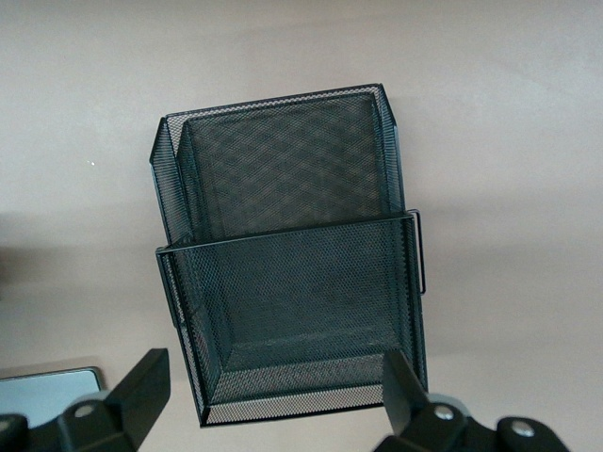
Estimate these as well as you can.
**Question:** Is the basket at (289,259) inside 70 cm of the manipulator's finger tips? Answer in JSON.
**Answer:** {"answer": true}

